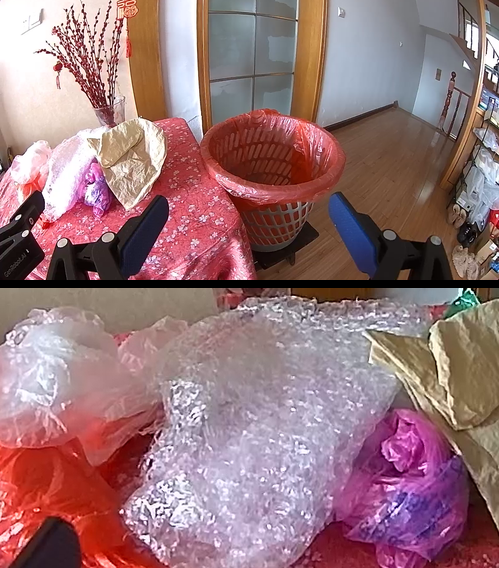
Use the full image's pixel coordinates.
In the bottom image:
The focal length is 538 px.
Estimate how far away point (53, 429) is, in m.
0.253
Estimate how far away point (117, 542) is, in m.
0.233
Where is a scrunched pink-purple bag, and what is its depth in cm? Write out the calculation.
Position in the image: (412, 490)
Edge pixels: (363, 542), (450, 445)
Size in pixels = sqrt((450 - 363)**2 + (542 - 445)**2) = 130 px
True size ~ 6.1 cm
Distance = focal length * true size / size in pixels = 538 * 6.1 / 130 = 25.2 cm
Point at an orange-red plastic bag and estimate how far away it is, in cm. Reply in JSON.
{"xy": [49, 494], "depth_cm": 24.1}
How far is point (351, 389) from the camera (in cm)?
26.8
